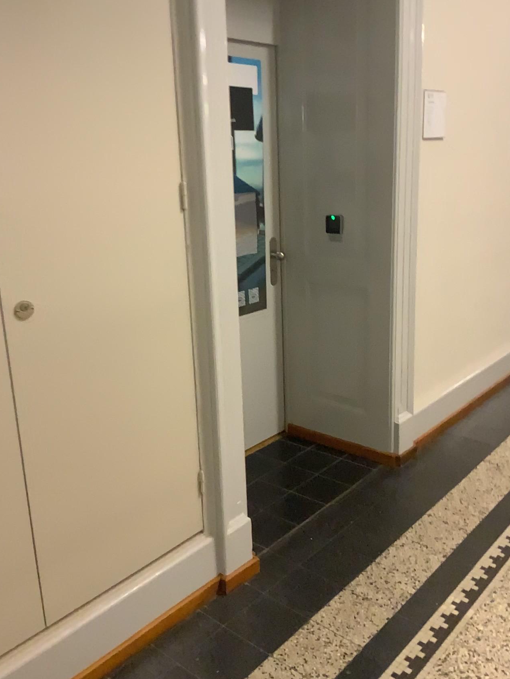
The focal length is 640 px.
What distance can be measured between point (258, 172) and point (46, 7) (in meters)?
1.74

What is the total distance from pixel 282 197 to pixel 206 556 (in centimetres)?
175

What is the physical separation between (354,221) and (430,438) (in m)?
1.23

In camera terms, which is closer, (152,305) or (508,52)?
(152,305)

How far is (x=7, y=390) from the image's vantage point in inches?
63.0

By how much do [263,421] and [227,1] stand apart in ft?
6.65

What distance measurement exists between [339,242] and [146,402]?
4.83 ft

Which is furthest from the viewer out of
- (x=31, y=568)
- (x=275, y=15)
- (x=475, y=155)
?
(x=475, y=155)

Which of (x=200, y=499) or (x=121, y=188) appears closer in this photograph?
(x=121, y=188)

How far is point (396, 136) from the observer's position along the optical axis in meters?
2.76

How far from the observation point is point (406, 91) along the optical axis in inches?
107

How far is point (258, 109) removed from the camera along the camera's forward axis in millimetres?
3071

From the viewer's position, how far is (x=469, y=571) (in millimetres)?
2340

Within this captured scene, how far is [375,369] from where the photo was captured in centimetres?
309

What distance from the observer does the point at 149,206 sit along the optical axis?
6.02ft

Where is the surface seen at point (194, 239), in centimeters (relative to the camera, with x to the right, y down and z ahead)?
(-19, -31, 197)

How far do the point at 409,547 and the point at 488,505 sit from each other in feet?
1.58

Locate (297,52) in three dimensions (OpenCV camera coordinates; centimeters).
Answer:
(20, -133, 293)

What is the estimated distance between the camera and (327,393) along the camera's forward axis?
10.9 feet

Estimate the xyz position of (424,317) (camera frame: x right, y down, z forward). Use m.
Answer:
(0.86, -0.11, 3.24)

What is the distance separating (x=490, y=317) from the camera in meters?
3.93

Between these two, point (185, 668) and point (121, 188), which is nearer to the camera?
point (121, 188)

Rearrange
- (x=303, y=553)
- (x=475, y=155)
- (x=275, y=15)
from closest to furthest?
(x=303, y=553) < (x=275, y=15) < (x=475, y=155)
